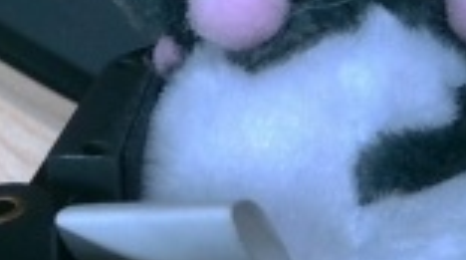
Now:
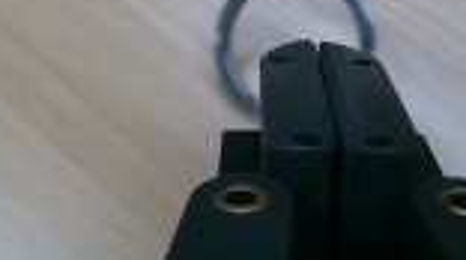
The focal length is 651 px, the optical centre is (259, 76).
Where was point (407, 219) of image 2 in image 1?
on the gripper
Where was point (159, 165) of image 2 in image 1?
out of view
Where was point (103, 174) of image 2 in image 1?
out of view
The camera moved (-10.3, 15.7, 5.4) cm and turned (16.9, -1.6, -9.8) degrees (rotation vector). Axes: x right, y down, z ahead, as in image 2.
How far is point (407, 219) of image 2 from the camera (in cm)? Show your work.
Match in image 1: it moves with the camera, so can't triangulate
Depth by eye ≈ 7.4 cm
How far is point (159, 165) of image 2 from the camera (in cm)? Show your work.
Match in image 1: out of view, so can't triangulate
Depth by eye ≈ 11.8 cm
